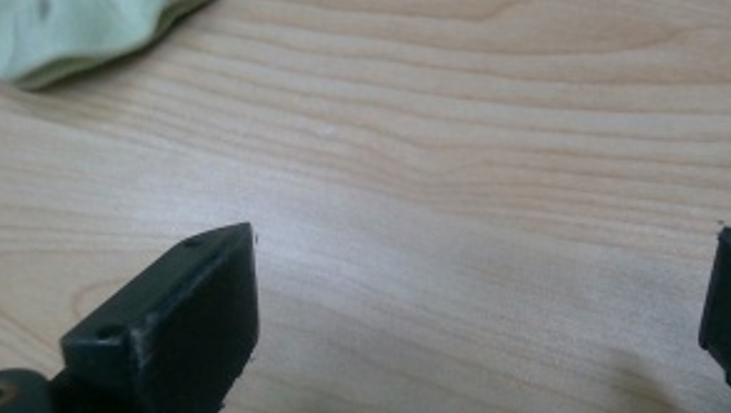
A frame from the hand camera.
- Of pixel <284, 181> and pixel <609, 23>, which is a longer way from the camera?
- Pixel <609, 23>
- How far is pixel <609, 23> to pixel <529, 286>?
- Around 9.9cm
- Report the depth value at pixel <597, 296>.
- Around 11.8cm
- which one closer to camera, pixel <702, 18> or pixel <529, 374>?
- Pixel <529, 374>
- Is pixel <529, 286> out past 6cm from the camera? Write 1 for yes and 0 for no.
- 1
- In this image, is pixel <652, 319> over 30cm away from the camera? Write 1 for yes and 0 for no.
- 0
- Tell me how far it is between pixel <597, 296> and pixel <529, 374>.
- Around 2.5cm
